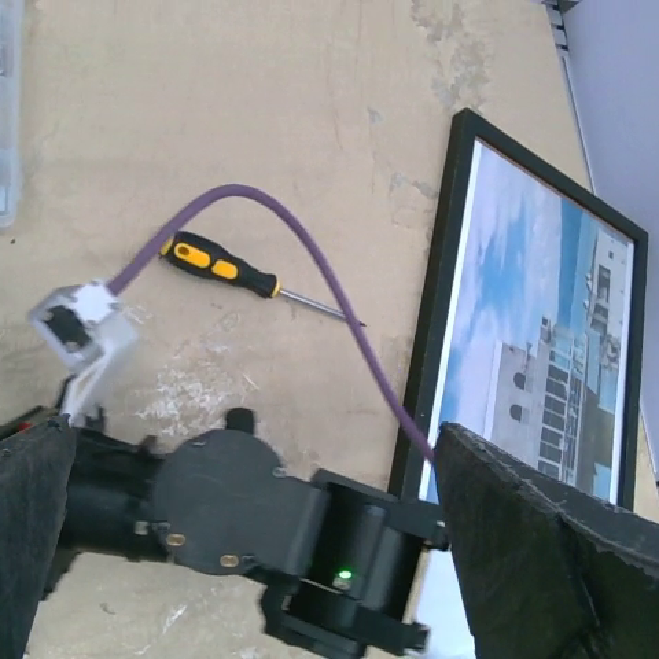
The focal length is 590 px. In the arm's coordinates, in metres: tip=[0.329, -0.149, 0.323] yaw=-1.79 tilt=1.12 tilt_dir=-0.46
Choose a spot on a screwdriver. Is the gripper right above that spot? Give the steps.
Screwdriver: pixel (190, 250)
Spot straight below the gripper: (108, 449)
Error right in the image ≈ 0.068 m
Error up in the image ≈ 0.154 m
Image right, in the arm's axes = (cos(yaw), sin(yaw)) = (cos(-1.79), sin(-1.79)) = (-0.217, -0.976)
Image up, in the arm's axes = (-sin(yaw), cos(yaw)) = (0.976, -0.217)
Move = error right × image right + error up × image up = 0.068 × (-0.217, -0.976) + 0.154 × (0.976, -0.217) = (0.136, -0.100) m
Goal = tip + move = (0.329, -0.149) + (0.136, -0.100) = (0.465, -0.249) m
Length of the move = √(0.136² + (-0.100)²) = 0.169 m
Lined up (within 0.02 m)? 0.169 ≥ 0.02, so no
